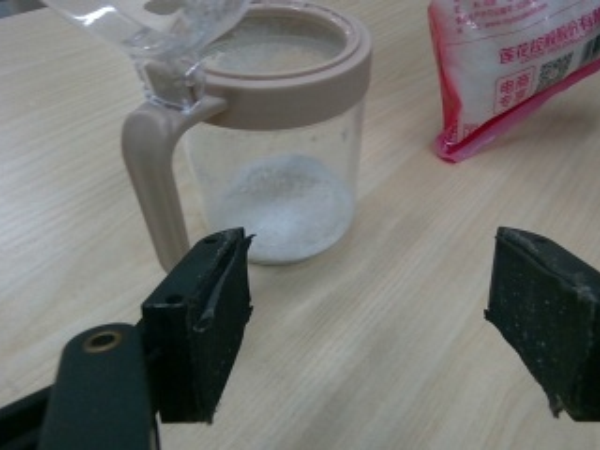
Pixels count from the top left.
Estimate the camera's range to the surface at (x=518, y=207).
Maybe 22.0 centimeters.
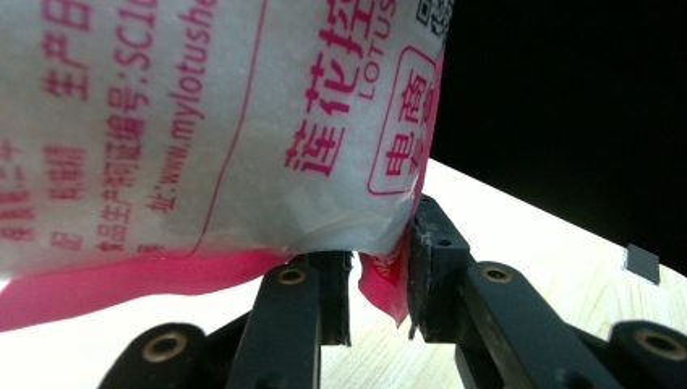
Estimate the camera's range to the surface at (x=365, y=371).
Maybe 15.0 centimeters.
